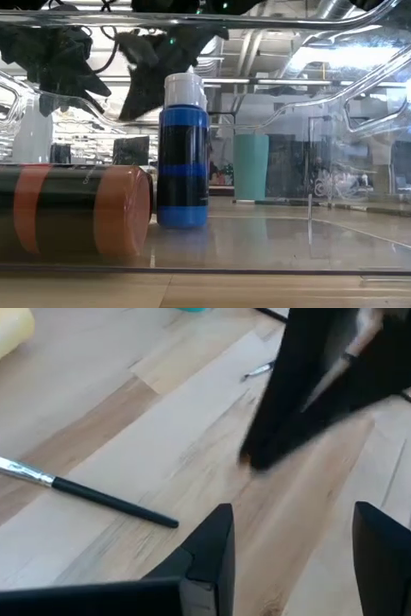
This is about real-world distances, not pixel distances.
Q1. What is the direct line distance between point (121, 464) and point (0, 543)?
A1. Measured in 3D, the distance from point (121, 464) to point (0, 543) is 8.4 centimeters.

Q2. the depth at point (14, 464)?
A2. Seen from the camera, point (14, 464) lies at a depth of 23.4 centimeters.

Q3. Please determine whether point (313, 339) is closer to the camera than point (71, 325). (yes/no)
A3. yes

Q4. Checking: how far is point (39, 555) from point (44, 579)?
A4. Point (39, 555) and point (44, 579) sit about 1.4 centimeters from each other.

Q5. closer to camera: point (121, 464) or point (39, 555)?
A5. Checking point (121, 464) against point (39, 555), the one with less depth is point (39, 555).

